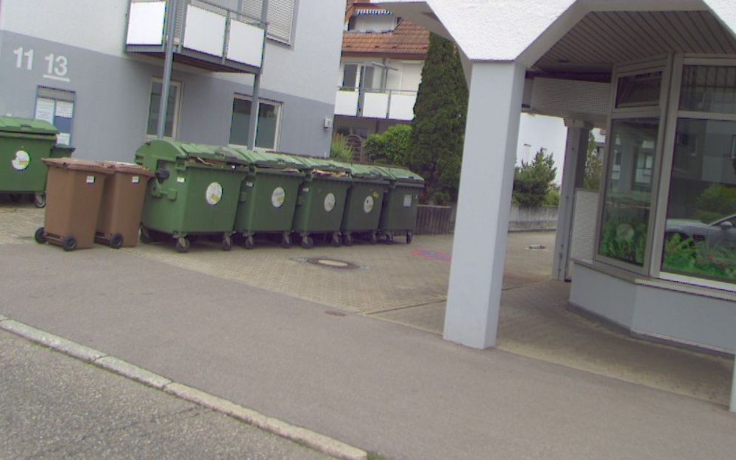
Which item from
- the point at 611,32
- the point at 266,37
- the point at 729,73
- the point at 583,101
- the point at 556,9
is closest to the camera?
the point at 556,9

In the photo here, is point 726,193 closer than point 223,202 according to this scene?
No

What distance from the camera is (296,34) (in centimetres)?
1878

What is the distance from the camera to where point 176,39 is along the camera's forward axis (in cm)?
1485

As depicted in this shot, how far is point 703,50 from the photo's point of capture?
7571mm

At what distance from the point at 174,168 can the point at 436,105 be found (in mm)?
10433

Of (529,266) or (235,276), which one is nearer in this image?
(235,276)

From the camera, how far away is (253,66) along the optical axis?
605 inches

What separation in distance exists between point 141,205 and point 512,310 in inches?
196

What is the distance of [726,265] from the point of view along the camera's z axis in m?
7.72

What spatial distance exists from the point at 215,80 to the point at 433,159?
6.08 m

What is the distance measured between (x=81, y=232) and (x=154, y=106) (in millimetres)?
6959

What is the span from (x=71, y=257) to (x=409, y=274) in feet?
15.1

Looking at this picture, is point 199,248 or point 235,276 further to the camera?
point 199,248

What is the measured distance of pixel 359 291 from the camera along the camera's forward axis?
346 inches

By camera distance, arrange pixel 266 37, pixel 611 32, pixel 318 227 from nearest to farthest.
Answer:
pixel 611 32, pixel 318 227, pixel 266 37

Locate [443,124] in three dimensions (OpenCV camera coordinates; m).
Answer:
(1.97, -2.65, 18.80)

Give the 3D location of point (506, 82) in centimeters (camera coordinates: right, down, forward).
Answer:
(120, -123, 623)

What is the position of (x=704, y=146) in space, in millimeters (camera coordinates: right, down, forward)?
(5856, -1394, 12480)

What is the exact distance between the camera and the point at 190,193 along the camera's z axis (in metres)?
9.71

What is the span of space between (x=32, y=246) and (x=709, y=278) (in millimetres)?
7857

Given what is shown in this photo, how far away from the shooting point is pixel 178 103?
52.2 feet

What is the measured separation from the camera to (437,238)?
17.2 meters
